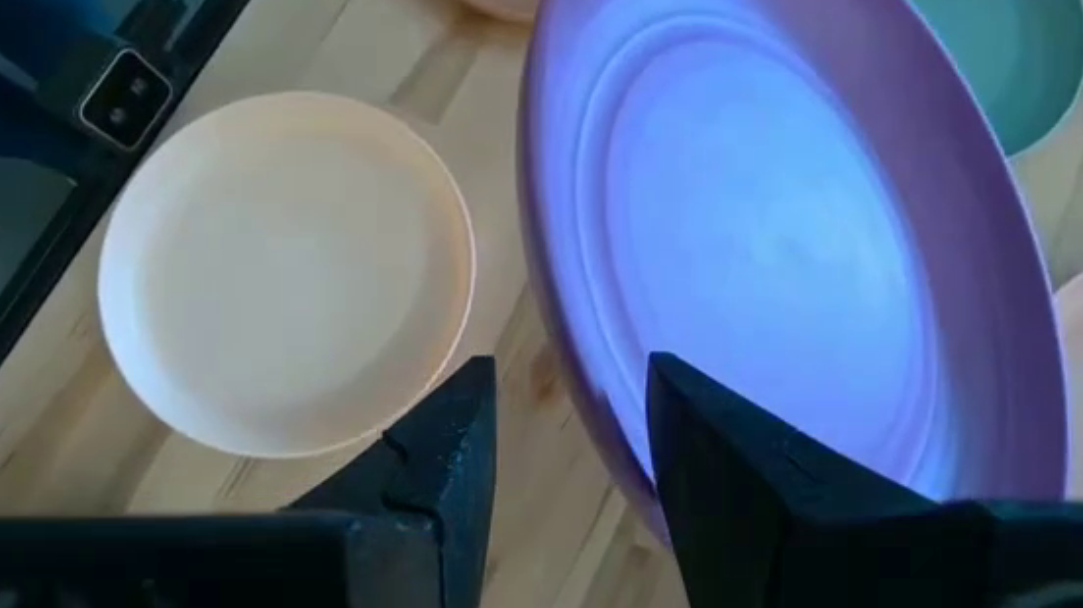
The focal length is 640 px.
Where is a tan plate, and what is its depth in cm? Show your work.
Pixel: (291, 253)
Opposite edges: (101, 274), (473, 274)
Apparent size = 473 − 101 = 372 px
Physical size ≈ 18.7 cm
Depth = focal length × physical size ÷ apparent size = 640 × 18.7 ÷ 372 = 32.2 cm
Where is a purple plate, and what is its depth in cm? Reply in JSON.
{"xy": [779, 234], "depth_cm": 17.4}
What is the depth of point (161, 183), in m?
0.331
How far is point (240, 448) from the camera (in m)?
0.302
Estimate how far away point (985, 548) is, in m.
0.038
